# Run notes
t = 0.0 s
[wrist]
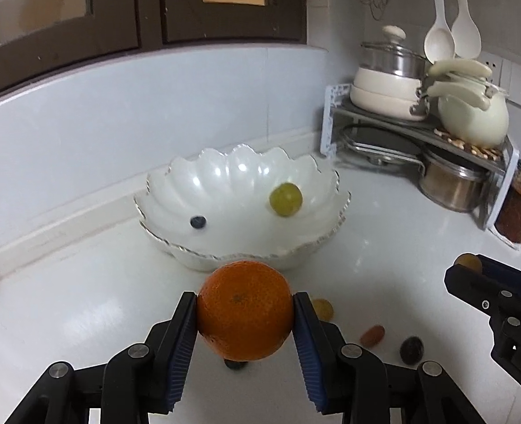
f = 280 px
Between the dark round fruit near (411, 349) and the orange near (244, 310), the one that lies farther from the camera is the dark round fruit.
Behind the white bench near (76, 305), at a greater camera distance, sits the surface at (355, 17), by 28.1 centimeters.
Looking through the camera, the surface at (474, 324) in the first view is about 24.9 centimeters away.
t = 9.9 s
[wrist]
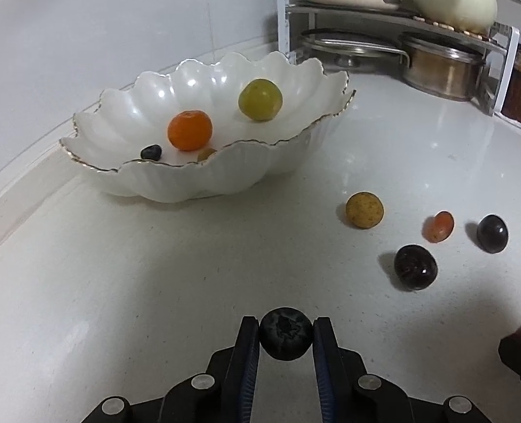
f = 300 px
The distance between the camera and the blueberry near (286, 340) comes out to 10.8 centimeters.
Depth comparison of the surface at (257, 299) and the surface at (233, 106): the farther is the surface at (233, 106).
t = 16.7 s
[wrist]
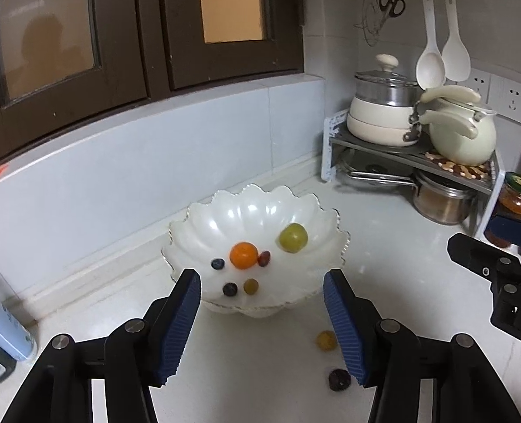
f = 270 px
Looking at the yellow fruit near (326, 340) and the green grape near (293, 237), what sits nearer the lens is the yellow fruit.
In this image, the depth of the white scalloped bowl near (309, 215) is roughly 47.6 centimeters.
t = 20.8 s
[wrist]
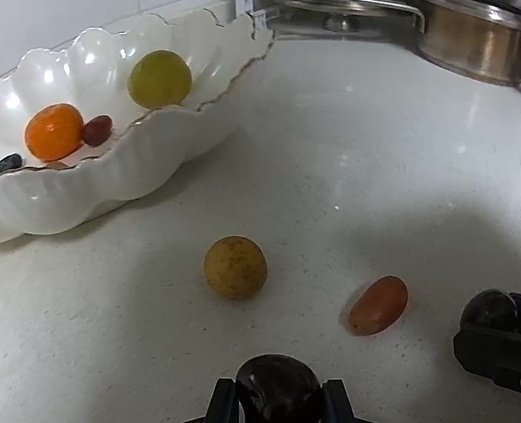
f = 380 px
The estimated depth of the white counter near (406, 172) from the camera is 22.6 centimeters.
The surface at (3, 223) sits 14.6 centimeters from the camera.
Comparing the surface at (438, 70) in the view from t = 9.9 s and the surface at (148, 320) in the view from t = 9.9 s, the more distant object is the surface at (438, 70) in the view from t = 9.9 s.
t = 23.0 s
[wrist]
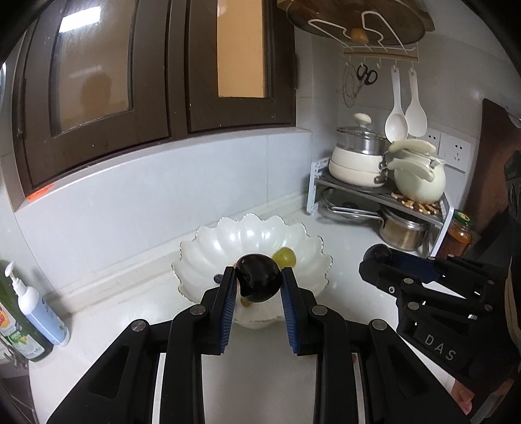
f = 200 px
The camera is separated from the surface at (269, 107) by 50.5 centimeters.
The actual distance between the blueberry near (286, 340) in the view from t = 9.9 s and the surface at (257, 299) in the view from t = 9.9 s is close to 6.8 centimeters.
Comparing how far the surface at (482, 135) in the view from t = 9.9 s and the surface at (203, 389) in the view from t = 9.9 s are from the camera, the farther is the surface at (482, 135) in the view from t = 9.9 s.
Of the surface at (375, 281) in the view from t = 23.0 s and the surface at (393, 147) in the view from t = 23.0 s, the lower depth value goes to the surface at (375, 281) in the view from t = 23.0 s.
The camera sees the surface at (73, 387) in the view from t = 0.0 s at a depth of 5.3 centimeters.
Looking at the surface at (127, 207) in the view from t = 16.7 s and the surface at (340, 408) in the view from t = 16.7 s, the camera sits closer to the surface at (340, 408) in the view from t = 16.7 s.
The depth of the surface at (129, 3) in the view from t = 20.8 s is 38.7 centimeters.
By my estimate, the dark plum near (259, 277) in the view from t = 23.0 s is 10.8 centimeters from the camera.
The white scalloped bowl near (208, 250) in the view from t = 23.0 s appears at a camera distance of 41.8 centimeters.
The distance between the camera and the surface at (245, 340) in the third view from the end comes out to 33.0 centimeters.
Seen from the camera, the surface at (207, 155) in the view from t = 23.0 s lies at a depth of 38.2 centimeters.
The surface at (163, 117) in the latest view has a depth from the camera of 34.5 centimeters.
